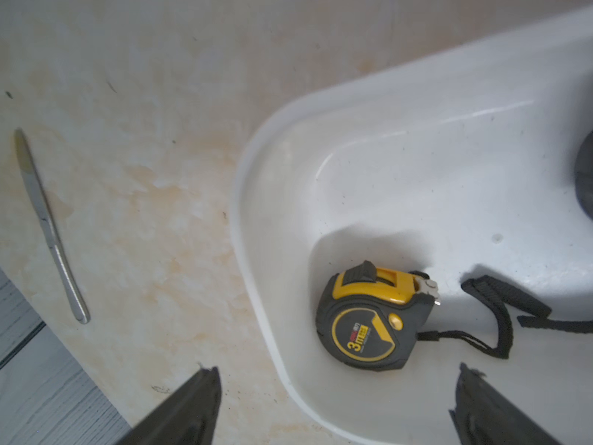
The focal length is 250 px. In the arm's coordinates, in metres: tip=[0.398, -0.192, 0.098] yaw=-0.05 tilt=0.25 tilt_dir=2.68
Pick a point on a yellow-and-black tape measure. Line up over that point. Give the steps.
Yellow-and-black tape measure: pixel (376, 303)
Spot straight below the gripper: (346, 299)
Gap right in the image ≈ 0.017 m
Gap up in the image ≈ 0.000 m
Image right, in the arm's axes = (cos(yaw), sin(yaw)) = (cos(-0.05), sin(-0.05)) = (0.999, -0.050)
Image up, in the arm's axes = (-sin(yaw), cos(yaw)) = (0.050, 0.999)
Move = gap right * image right + gap up * image up = 0.017 * (0.999, -0.050) + 0.000 * (0.050, 0.999) = (0.017, -0.001) m
New position = tip + move = (0.398, -0.192) + (0.017, -0.001) = (0.415, -0.193) m
Distance to move = sqrt(0.017^2 + (-0.001)^2) = 0.017 m
Lined up already (within 0.02 m)? 0.017 < 0.02, so yes
